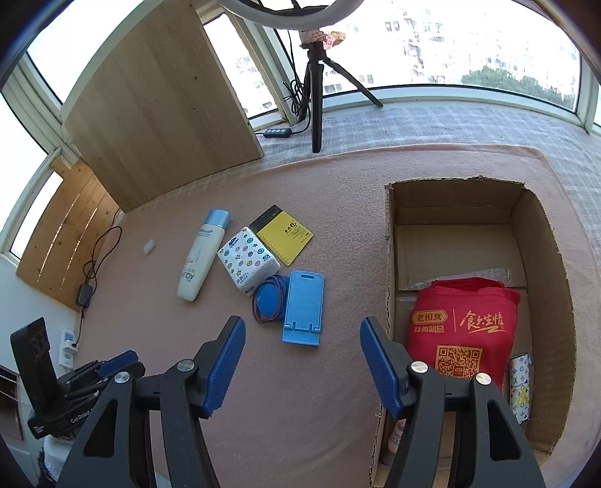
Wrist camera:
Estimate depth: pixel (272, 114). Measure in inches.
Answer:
18.3 in
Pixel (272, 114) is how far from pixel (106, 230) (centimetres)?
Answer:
66.5 cm
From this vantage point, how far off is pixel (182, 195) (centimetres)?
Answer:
46.6 cm
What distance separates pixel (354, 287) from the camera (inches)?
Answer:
9.1 in
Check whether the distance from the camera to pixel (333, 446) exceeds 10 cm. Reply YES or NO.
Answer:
YES
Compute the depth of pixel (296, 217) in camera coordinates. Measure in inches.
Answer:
12.0 in
